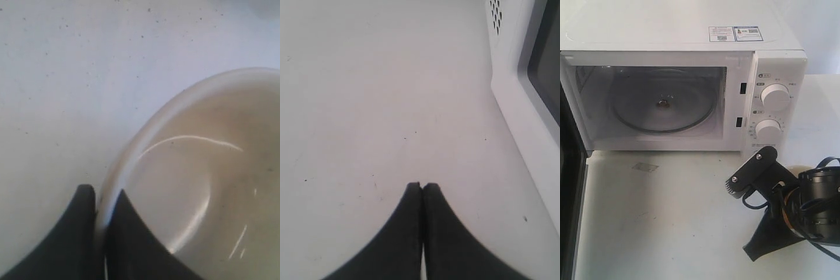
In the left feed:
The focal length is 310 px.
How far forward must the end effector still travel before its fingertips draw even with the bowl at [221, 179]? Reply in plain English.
The axial distance from the jaws to the bowl at [221, 179] is 5.0 centimeters.
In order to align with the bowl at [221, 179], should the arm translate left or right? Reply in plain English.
To grasp the bowl at [221, 179], the jaws have to slide right.
